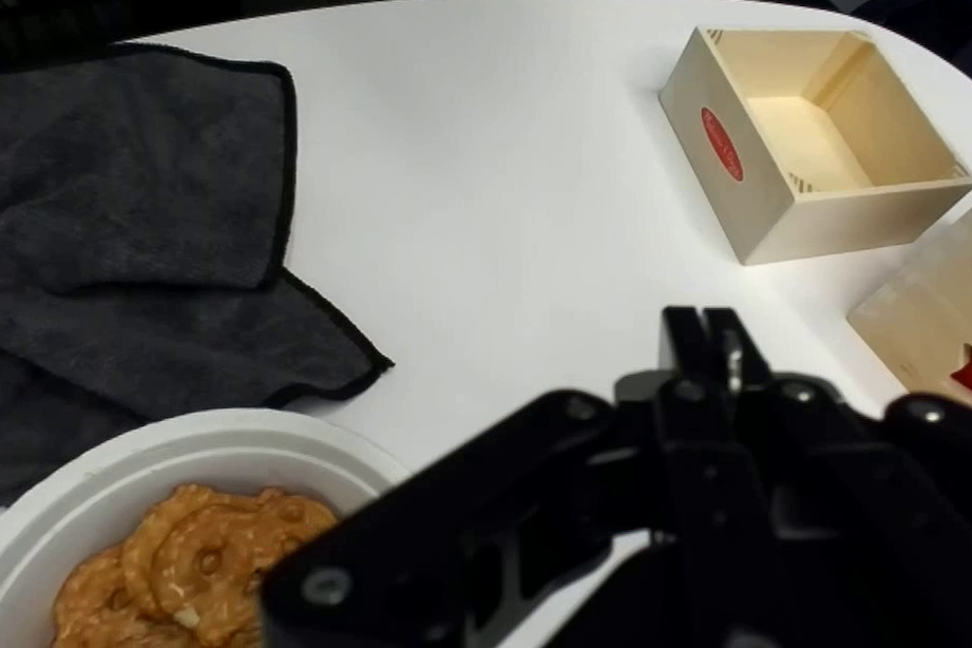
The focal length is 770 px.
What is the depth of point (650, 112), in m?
0.49
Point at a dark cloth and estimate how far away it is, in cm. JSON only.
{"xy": [91, 303], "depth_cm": 31.8}
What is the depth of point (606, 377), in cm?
37.8
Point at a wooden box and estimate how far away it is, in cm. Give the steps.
Pixel: (832, 174)
Edge pixels: (760, 31), (870, 246)
Size in pixels = sqrt((870 - 760)^2 + (246 - 31)^2) = 242 px
True size ≈ 14.7 cm
Distance = focal length * true size / size in pixels = 770 * 14.7 / 242 = 46.8 cm
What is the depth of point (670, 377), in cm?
13.3
